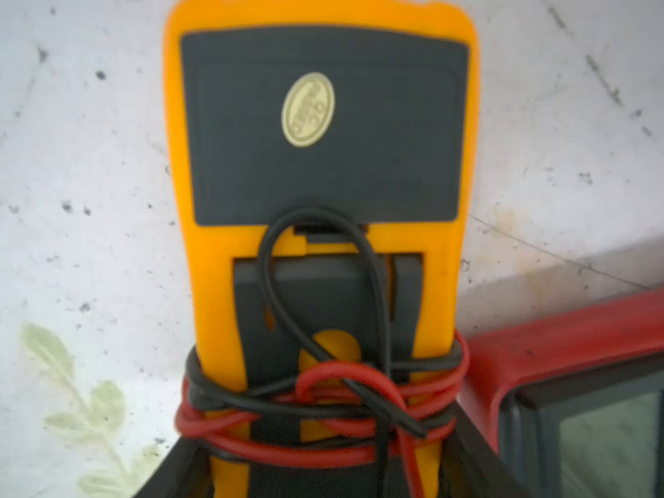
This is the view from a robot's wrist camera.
Compare the depth of the spot at pixel (345, 290) and the spot at pixel (552, 106). Which is farther? Return JSON. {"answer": "spot at pixel (552, 106)"}
What's the camera's distance to the spot at pixel (601, 319)? (in centimeters) No need to be exact. Return JSON. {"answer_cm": 10}
Judge whether the spot at pixel (601, 266) lies more than 5 cm away from the camera. Return JSON. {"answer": true}
The spot at pixel (611, 76) farther than the spot at pixel (211, 445) by? (in centimeters) No need to be exact. Return JSON. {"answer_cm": 3}
Quick one: depth of the spot at pixel (92, 388)? (in centimeters) No need to be exact. Return JSON. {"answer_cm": 11}
Please determine how far apart the spot at pixel (211, 445) and the spot at pixel (611, 76) are. (in centimeters) No need to be exact. Return JSON. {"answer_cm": 16}
